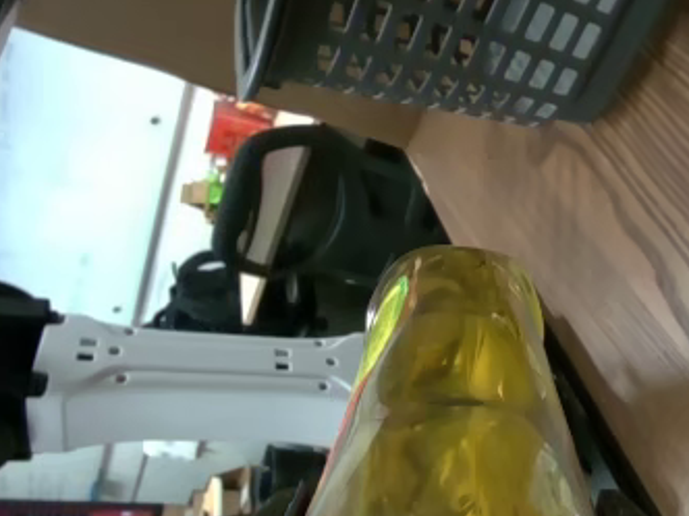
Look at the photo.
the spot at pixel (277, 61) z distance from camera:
44.7 centimeters
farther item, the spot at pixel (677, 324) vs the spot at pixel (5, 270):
the spot at pixel (5, 270)
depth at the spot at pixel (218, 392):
39.0 centimeters
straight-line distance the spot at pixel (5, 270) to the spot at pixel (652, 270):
247.9 centimeters
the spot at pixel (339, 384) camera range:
40.8 centimeters
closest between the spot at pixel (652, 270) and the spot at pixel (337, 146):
the spot at pixel (652, 270)
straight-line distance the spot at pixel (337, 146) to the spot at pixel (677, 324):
142.5 centimeters
